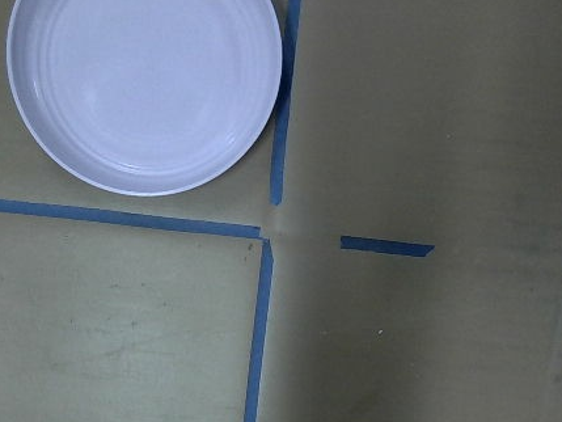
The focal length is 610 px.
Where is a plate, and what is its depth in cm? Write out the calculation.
Pixel: (144, 58)
Edge pixels: (8, 74), (279, 74)
Size in the image = 279 - 8 = 271 px
Physical size ~ 19.7 cm
Depth = focal length * physical size / size in the image = 610 * 19.7 / 271 = 44.3 cm
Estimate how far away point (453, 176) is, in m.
0.474
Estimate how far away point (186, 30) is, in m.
0.456
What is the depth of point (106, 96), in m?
0.461
